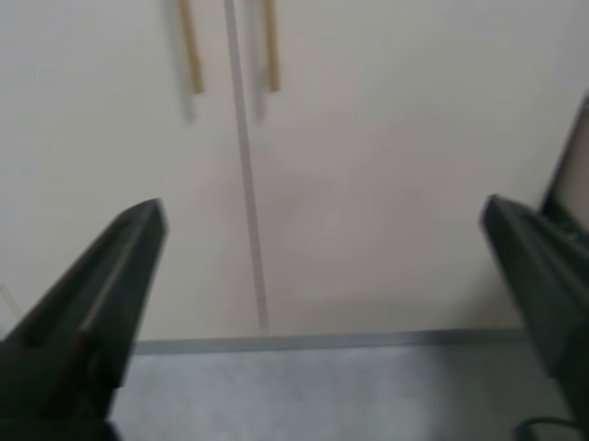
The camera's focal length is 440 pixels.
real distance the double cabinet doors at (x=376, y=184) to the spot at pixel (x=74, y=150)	370mm
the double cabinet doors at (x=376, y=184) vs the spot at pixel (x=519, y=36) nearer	The spot at pixel (x=519, y=36)
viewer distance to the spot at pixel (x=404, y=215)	599mm
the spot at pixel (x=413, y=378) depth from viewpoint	781mm
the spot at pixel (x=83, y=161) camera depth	517mm
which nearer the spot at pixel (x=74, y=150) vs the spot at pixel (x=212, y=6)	The spot at pixel (x=212, y=6)
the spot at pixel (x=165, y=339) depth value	731mm
